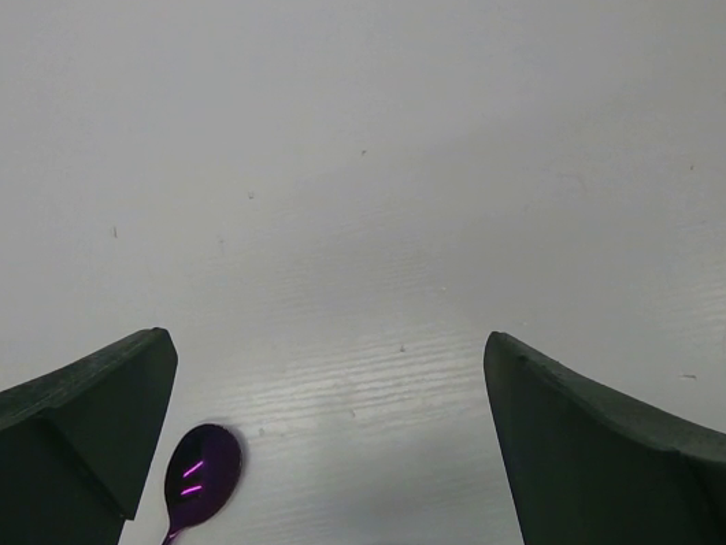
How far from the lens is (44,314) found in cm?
32.5

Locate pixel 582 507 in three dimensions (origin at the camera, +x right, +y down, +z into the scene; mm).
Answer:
(36, 39, 90)

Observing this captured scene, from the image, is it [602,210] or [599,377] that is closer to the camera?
[599,377]

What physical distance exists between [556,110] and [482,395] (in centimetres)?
17.9

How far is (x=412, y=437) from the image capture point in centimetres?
28.8

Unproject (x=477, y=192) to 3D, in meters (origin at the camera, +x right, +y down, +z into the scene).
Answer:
(0.067, -0.047, 0.323)

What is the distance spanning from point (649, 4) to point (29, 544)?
41.5 centimetres

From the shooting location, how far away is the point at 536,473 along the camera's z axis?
0.111 meters

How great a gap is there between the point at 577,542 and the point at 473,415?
0.656ft

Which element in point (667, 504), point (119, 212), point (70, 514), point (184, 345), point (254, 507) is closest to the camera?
point (667, 504)

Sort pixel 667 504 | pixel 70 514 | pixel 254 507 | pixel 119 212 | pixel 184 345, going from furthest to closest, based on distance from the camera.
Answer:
pixel 119 212, pixel 184 345, pixel 254 507, pixel 70 514, pixel 667 504

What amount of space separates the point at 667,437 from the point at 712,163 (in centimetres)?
29.7

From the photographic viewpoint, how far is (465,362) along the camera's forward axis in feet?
0.972

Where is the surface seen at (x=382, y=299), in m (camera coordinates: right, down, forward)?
(0.010, 0.016, 0.310)

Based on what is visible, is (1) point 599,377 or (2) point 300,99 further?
(2) point 300,99

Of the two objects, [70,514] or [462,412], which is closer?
[70,514]

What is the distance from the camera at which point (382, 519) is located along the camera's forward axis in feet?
0.909

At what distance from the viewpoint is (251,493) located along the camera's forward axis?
286 mm

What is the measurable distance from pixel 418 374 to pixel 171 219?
180 millimetres

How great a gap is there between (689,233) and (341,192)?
199 millimetres

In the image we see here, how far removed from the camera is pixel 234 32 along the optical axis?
0.373 metres

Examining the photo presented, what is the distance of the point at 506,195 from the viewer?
1.053 ft

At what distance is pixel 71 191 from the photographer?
0.348 meters
